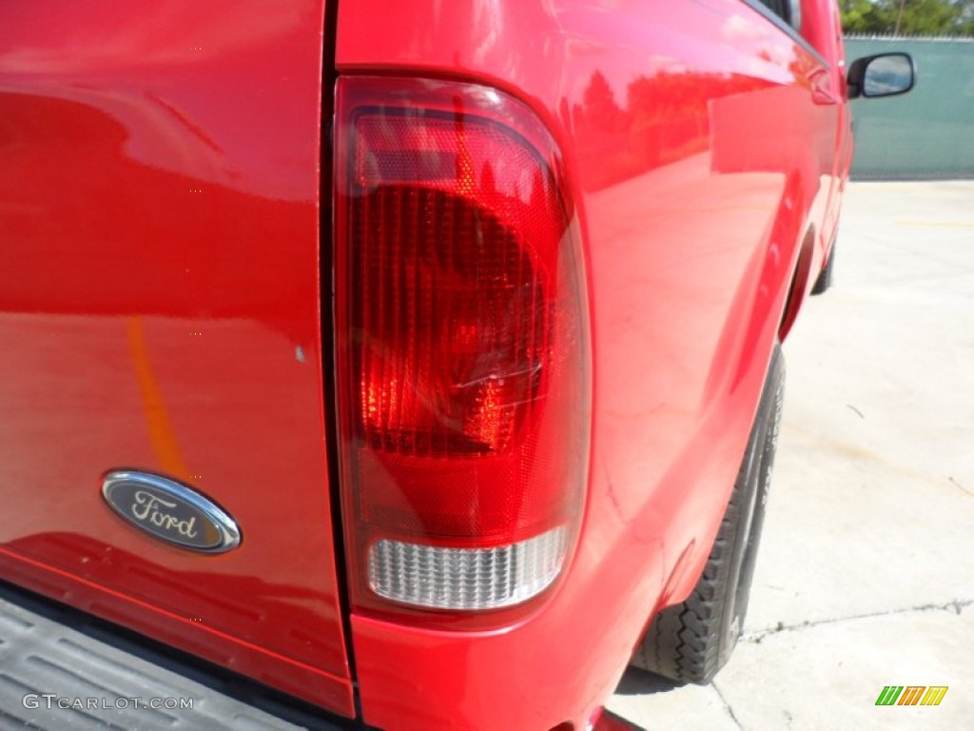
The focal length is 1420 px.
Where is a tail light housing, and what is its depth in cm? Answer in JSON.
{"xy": [455, 350], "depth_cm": 123.0}
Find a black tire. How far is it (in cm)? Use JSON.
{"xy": [726, 567], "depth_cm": 202.4}
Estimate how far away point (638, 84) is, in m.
1.337
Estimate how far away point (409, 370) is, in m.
1.240
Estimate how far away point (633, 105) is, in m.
1.324
